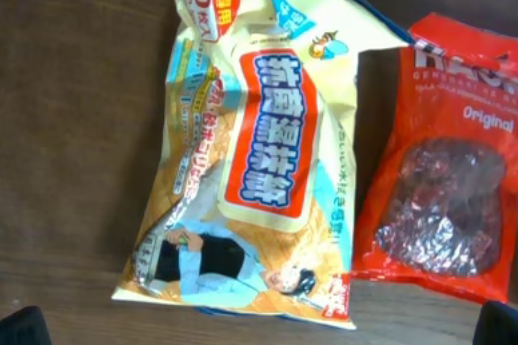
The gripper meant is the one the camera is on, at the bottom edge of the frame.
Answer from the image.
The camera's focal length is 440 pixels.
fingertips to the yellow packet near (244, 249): 13.1 cm
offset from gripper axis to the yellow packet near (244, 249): left: 1.0 cm, down: 6.2 cm
